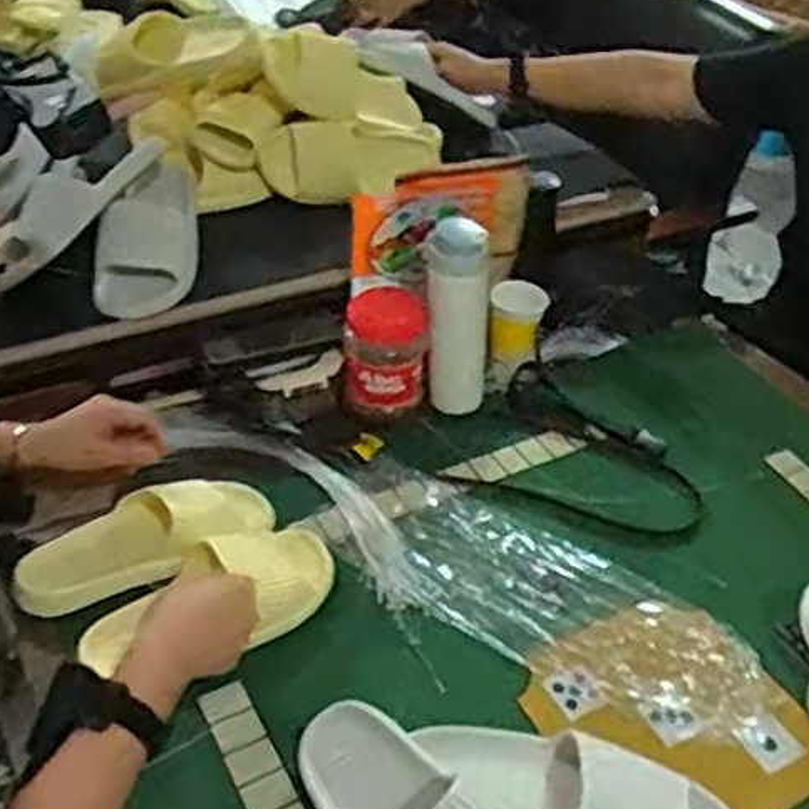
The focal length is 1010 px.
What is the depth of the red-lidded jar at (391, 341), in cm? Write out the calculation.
Edges: (385, 281), (385, 418)
Physical span ≈ 15.6 cm
Span in pixels = 418 - 281 = 137 px
Distance from the camera = focal length · physical span / span in pixels = 1010 · 15.6 / 137 = 115.0 cm
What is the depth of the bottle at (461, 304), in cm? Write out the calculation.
Edges: (454, 216), (462, 415)
Physical span ≈ 22.6 cm
Span in pixels = √((462 - 454)² + (415 - 216)²) = 199 px
Distance from the camera = focal length · physical span / span in pixels = 1010 · 22.6 / 199 = 114.7 cm
